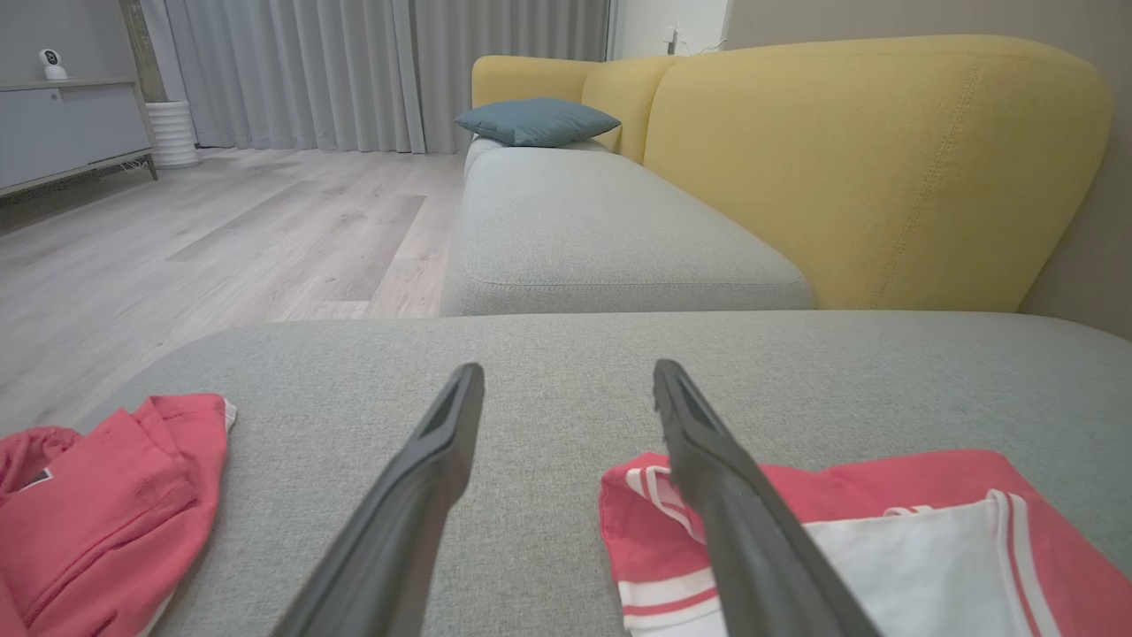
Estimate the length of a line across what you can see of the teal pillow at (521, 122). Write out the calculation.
Physical span ~ 65.4 cm
Edge pixels: (455, 122), (619, 122)
Span in the image = 619 - 455 = 164 px
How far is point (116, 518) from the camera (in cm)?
17.7
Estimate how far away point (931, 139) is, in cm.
53.1
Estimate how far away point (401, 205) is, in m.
2.067
